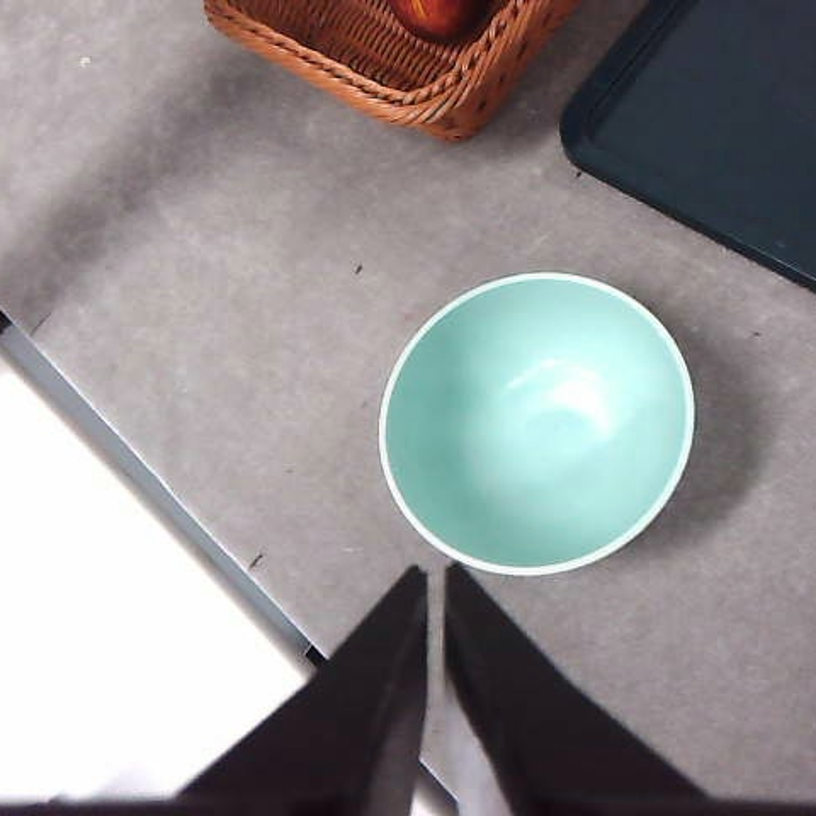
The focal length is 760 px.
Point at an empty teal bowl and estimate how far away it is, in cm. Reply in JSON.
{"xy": [538, 424], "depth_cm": 34.1}
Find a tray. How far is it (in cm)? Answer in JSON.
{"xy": [810, 138], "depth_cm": 34.0}
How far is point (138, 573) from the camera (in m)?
0.388
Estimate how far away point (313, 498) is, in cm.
36.9
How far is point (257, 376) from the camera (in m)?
0.403
